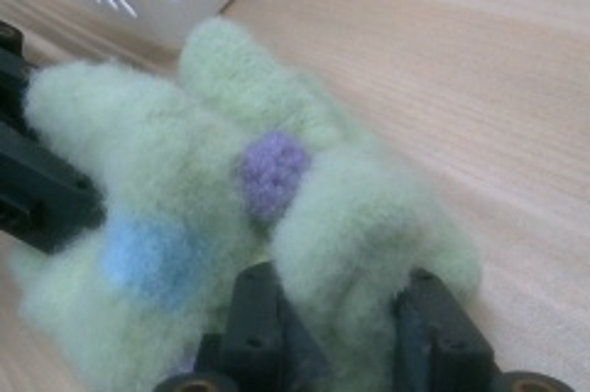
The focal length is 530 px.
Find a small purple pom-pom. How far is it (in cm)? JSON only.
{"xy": [275, 165], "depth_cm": 9.8}
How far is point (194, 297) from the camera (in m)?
0.097
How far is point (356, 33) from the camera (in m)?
0.171
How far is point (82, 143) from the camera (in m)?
0.111
